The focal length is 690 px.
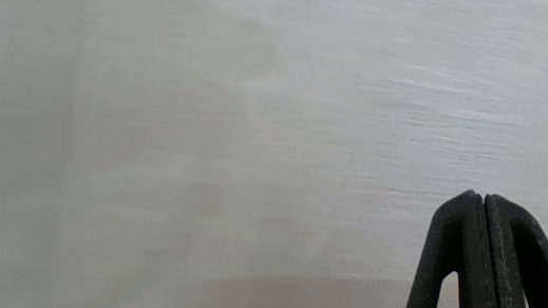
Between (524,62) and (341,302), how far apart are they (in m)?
0.086

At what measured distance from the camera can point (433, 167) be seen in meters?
0.191

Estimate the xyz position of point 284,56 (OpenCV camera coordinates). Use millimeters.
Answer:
(3, -24, 178)

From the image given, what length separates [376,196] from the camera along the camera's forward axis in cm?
19.2

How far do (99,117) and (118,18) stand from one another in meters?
0.024

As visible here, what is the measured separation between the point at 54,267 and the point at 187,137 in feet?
0.157

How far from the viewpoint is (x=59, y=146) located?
179 millimetres

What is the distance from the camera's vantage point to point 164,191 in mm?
185

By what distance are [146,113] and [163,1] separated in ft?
0.087

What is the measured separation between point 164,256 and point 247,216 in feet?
0.079

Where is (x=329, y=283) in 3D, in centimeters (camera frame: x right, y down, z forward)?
(1.6, 3.8, 19.9)

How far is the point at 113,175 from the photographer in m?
0.182

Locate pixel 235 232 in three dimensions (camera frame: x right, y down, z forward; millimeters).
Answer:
(-10, 22, 191)

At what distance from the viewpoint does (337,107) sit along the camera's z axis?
183 mm

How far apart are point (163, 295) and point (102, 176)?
0.120ft

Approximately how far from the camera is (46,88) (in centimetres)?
17.4

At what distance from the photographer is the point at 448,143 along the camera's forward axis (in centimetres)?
18.9

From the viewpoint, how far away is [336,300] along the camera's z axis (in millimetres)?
201
